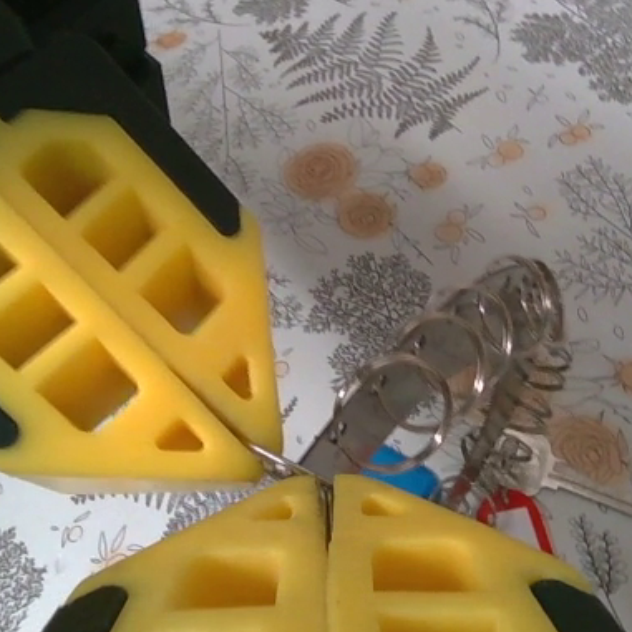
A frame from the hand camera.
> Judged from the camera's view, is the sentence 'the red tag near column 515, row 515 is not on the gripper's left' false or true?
True.
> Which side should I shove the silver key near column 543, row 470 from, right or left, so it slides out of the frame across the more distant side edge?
Right.
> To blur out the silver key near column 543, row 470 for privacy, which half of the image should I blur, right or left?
Right.
